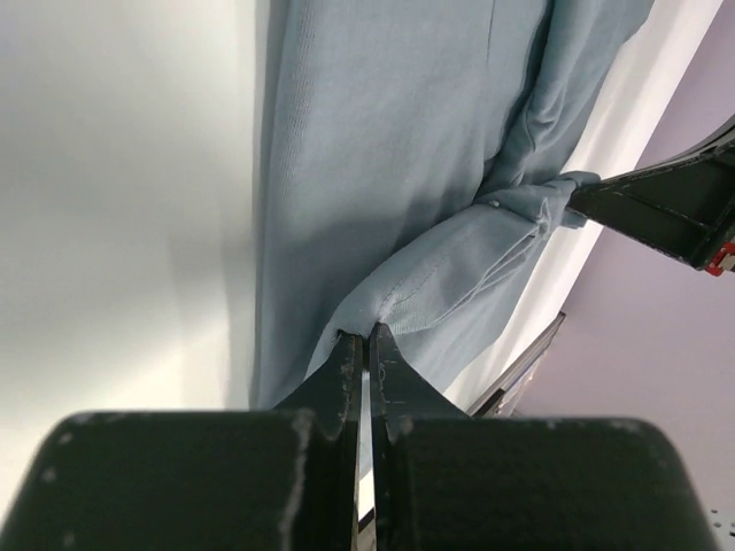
Q: Kindly provide the distance between pixel (394, 220) and pixel (637, 103). I need it in cm. Return JSON.
A: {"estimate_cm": 36.2}
Q: How far does the camera sit from pixel (450, 52), in cm? Return JSON.
A: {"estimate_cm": 15.0}
Q: Pixel (691, 138) farther than pixel (232, 222) by, in cm? Return JSON.
A: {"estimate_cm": 42.2}
Q: Pixel (637, 103) is how far from the camera, in cm? Return JSON.
A: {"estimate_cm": 41.2}
Q: What is the depth separation between pixel (59, 251) and pixel (394, 220), the farther of the two, in cm? Return JSON.
A: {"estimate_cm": 8.6}
Q: Is pixel (85, 344) less than 7.6 cm out from the lens? Return JSON.
A: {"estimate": false}
